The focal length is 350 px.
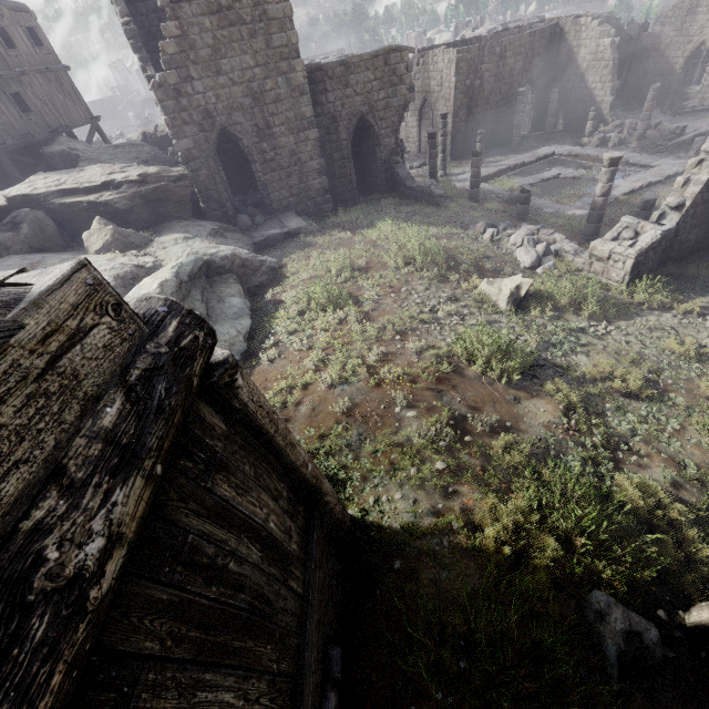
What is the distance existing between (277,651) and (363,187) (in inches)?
961

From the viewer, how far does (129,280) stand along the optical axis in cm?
991

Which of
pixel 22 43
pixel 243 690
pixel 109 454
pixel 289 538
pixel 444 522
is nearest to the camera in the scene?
pixel 109 454

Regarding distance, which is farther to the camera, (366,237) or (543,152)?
(543,152)

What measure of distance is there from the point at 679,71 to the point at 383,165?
2988 centimetres

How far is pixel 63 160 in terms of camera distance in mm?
19406

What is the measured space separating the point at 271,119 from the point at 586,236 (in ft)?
46.2

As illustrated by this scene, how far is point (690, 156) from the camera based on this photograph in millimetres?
21109

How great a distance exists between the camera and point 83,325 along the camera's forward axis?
1.42 metres

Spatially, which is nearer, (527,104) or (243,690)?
(243,690)

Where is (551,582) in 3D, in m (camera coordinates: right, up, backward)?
(2.33, -2.70, -4.21)

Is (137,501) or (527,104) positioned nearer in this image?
(137,501)

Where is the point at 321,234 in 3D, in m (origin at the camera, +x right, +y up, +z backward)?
(-1.43, 5.25, -15.48)

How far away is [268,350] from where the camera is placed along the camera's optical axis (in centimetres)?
867

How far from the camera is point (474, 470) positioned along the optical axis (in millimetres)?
5391

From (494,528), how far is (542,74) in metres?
36.8

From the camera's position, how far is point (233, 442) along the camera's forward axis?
2277mm

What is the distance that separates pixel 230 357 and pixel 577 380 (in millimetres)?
7536

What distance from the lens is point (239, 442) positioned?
235cm

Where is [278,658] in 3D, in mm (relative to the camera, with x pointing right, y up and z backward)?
(-492, -1970, -2297)

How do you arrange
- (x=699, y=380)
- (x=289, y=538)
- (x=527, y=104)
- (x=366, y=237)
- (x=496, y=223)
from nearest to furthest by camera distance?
(x=289, y=538) < (x=699, y=380) < (x=366, y=237) < (x=496, y=223) < (x=527, y=104)

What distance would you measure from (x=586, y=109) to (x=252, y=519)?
37565mm

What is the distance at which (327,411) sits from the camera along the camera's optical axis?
666cm
